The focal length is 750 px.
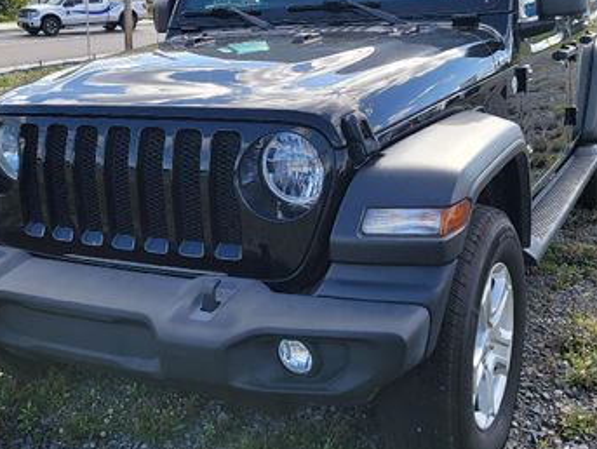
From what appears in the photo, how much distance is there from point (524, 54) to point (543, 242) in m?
0.88

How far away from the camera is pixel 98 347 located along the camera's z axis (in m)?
2.27

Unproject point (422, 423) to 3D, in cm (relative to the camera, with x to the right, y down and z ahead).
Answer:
(37, 59, 229)

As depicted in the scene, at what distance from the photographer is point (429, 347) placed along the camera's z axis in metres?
2.04

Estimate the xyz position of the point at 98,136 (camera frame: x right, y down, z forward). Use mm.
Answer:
(-649, -285, 2384)

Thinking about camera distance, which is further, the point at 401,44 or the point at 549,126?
the point at 549,126

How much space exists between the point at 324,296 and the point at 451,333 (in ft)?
1.33

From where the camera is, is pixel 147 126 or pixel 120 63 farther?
pixel 120 63

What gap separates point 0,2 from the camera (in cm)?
4356

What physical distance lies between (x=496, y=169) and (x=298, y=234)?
72cm

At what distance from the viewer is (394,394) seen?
7.50 feet

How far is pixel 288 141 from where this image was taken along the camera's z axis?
218 centimetres

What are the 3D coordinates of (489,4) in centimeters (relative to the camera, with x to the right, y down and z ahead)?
(84, -97, 326)

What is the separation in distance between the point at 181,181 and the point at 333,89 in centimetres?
55

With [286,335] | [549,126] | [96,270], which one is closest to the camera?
[286,335]

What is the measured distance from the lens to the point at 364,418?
2924mm

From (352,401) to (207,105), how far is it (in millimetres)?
957

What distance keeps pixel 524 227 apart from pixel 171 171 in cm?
142

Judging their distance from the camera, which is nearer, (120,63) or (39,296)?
(39,296)

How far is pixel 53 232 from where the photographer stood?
8.31 ft

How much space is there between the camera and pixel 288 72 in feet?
8.36

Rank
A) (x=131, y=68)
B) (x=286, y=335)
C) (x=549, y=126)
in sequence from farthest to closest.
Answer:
(x=549, y=126) > (x=131, y=68) > (x=286, y=335)

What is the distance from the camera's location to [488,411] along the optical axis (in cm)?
264
